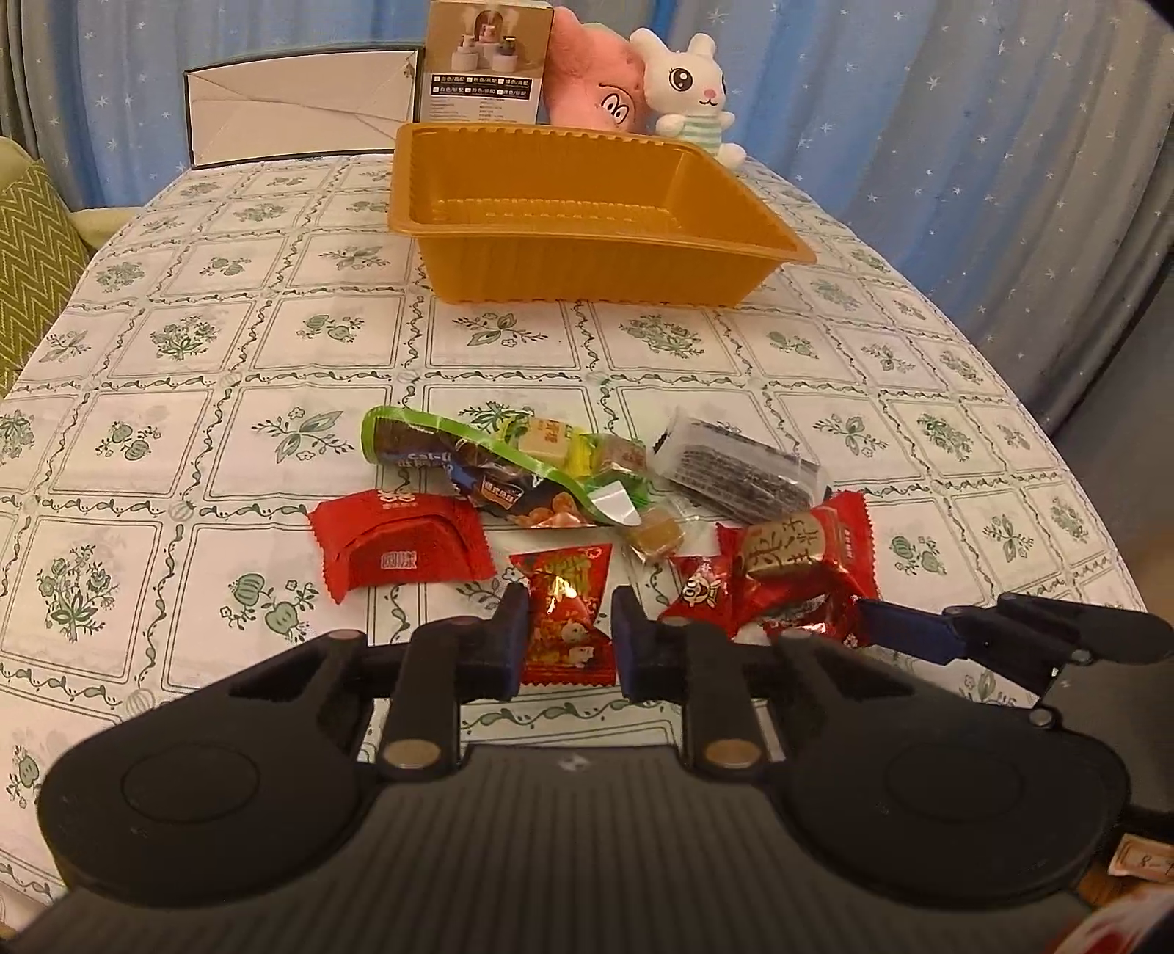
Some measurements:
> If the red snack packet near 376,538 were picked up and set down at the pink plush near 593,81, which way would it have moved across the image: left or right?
Right
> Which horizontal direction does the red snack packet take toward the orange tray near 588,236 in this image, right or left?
Right
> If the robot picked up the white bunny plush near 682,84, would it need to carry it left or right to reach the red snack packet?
Left
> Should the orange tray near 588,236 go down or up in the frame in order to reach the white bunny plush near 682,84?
Up
